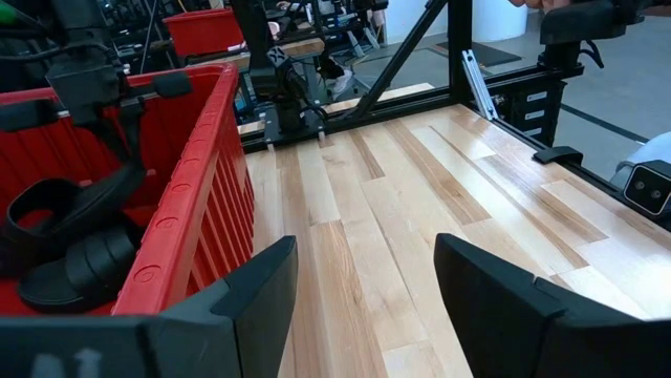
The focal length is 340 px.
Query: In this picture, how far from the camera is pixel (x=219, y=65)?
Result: 48.6 cm.
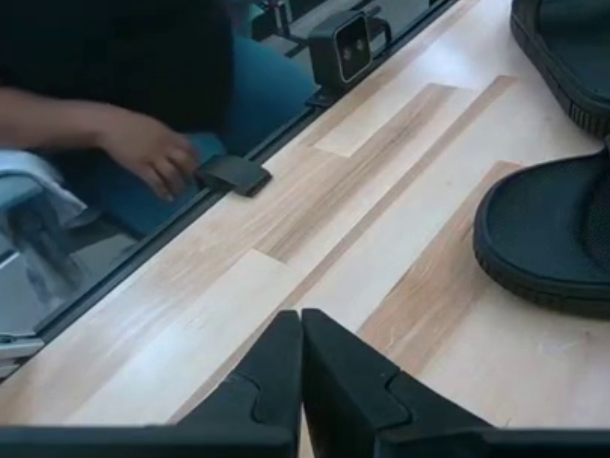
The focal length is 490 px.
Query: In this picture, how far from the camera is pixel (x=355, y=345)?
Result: 8.6 cm.
